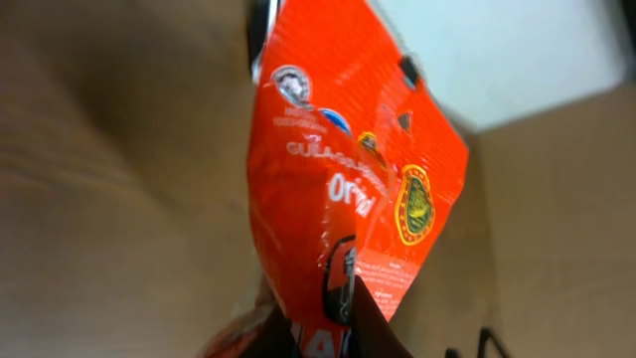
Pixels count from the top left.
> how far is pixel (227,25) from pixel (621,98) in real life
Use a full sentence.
Pixel (621,98) and pixel (227,25) are 95.2cm apart.
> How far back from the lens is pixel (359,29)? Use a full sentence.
Along the camera's viewing axis, pixel (359,29) is 13.5cm out.
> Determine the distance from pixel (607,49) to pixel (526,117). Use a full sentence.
Going straight from pixel (607,49) to pixel (526,117) covers 27.7cm.
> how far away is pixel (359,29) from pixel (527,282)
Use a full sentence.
distance from pixel (527,282) to pixel (359,29) is roughly 99.9cm
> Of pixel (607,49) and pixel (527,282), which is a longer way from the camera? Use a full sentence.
Given pixel (607,49) and pixel (527,282), the farther one from the lens is pixel (527,282).
